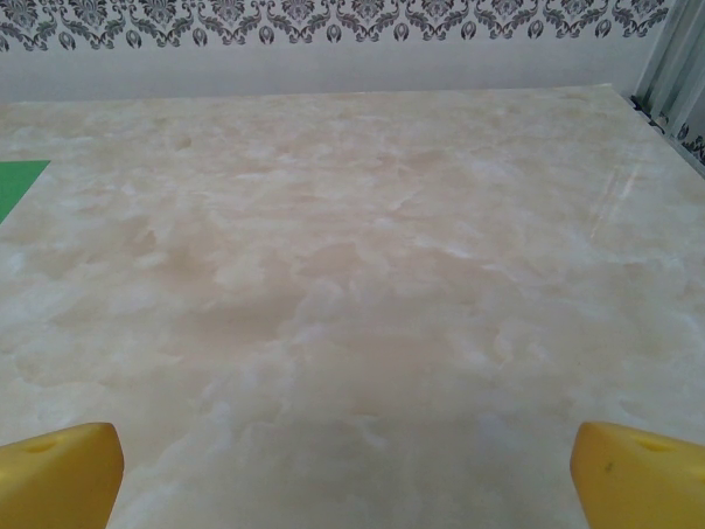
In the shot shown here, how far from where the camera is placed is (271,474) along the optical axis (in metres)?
0.18

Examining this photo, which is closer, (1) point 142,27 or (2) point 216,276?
(2) point 216,276

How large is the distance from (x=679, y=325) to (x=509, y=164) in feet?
0.51

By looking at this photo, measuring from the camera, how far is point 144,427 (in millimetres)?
189

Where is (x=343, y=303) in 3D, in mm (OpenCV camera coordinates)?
(-5, 20, 239)

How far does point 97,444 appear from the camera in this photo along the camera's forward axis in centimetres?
8.4

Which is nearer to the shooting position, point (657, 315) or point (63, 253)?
point (657, 315)

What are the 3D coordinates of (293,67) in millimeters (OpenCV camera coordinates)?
(-55, -182, 426)

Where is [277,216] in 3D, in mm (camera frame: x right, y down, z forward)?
(-48, -30, 290)

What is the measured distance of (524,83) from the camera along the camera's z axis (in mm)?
436

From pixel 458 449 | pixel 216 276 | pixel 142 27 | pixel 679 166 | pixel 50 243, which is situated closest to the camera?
pixel 458 449

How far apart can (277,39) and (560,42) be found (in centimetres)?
25.6

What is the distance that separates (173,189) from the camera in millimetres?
312

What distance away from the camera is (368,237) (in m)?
0.28

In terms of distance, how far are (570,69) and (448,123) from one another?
154 millimetres

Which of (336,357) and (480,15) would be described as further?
(480,15)

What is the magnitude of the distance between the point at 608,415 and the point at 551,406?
0.077 ft

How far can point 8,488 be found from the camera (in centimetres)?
6.4

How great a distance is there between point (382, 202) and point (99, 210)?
184mm

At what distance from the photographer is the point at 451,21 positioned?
0.41 meters

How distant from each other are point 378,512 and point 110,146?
32.8cm

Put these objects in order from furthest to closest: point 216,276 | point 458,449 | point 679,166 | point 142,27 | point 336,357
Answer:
point 142,27 > point 679,166 > point 216,276 > point 336,357 > point 458,449

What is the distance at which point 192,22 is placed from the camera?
400 millimetres
